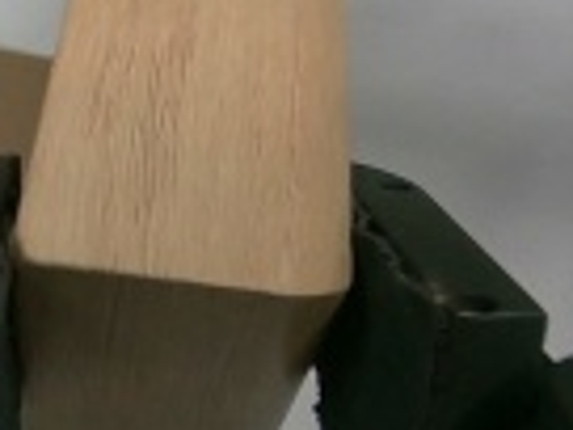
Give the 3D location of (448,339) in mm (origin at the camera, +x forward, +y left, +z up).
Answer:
(67, -11, -9)

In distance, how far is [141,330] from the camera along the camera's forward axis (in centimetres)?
7.4

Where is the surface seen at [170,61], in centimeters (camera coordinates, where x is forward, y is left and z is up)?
(8.1, 1.0, 1.4)

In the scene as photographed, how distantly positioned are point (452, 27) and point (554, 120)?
41mm

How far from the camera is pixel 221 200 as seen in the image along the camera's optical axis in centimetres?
7.3

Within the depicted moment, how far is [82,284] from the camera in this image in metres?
0.070

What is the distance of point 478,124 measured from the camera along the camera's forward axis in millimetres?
261

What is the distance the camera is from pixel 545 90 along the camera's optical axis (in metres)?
0.272

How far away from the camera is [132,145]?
75 millimetres

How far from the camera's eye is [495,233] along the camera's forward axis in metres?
0.239

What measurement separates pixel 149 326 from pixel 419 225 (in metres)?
0.024

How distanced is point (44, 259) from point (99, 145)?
0.038 ft

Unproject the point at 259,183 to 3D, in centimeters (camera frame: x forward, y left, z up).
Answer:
(7.5, 0.2, 0.3)

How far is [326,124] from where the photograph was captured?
0.261 feet

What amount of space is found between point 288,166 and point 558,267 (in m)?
0.172

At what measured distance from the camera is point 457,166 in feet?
0.820

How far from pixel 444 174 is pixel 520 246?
1.02 inches
